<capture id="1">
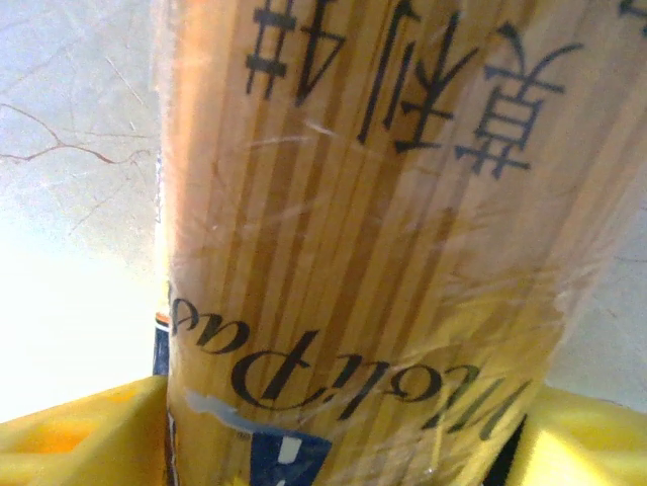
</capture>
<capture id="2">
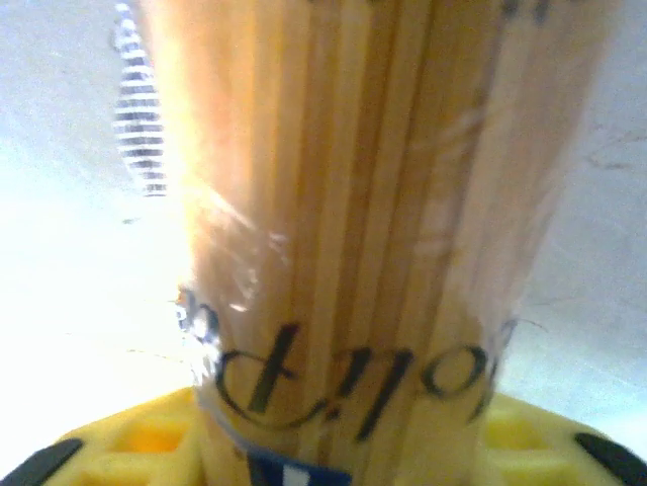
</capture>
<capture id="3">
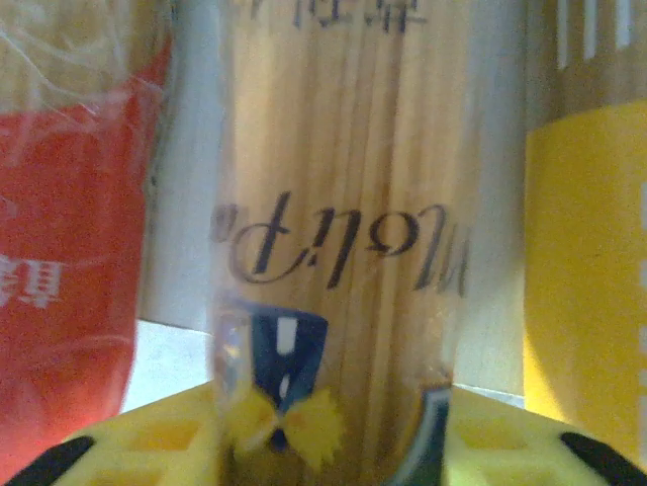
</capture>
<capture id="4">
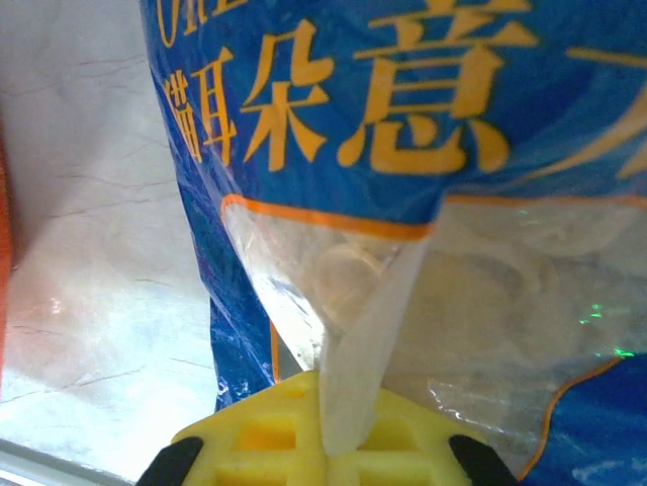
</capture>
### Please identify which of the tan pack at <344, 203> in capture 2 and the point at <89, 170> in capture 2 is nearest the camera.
Comparing how far the tan pack at <344, 203> in capture 2 and the point at <89, 170> in capture 2 are from the camera, the nearer is the tan pack at <344, 203> in capture 2.

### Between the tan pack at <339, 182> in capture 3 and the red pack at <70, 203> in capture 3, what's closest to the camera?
Of the tan pack at <339, 182> in capture 3 and the red pack at <70, 203> in capture 3, the camera is closer to the tan pack.

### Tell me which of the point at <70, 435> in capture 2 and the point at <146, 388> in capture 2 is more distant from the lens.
Of the point at <70, 435> in capture 2 and the point at <146, 388> in capture 2, the more remote from the camera is the point at <146, 388> in capture 2.

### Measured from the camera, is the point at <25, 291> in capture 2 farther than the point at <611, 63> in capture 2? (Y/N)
Y

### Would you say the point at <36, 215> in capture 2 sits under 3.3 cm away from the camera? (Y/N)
N

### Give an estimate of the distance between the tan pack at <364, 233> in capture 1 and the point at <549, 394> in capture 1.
Measured point to point, the tan pack at <364, 233> in capture 1 and the point at <549, 394> in capture 1 are 5.7 cm apart.

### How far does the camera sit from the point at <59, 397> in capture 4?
Along the camera's viewing axis, the point at <59, 397> in capture 4 is 21.7 cm out.

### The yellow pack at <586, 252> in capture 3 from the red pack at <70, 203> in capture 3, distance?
The Euclidean distance from the yellow pack at <586, 252> in capture 3 to the red pack at <70, 203> in capture 3 measures 11.8 cm.

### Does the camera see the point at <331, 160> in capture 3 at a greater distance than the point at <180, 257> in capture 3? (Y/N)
N

